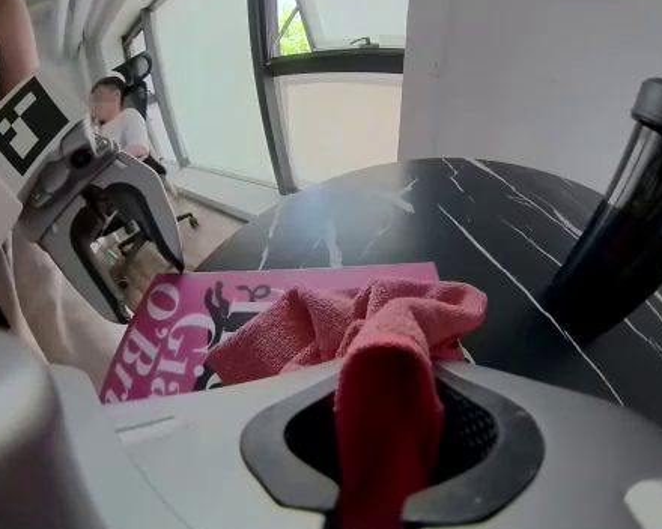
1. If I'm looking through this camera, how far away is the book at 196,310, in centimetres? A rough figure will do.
About 17 cm
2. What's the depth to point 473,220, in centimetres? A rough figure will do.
About 23 cm
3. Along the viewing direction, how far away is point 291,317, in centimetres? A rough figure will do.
About 13 cm
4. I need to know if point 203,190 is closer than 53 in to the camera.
No
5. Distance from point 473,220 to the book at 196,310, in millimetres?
About 289 mm
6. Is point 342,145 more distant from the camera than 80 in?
No
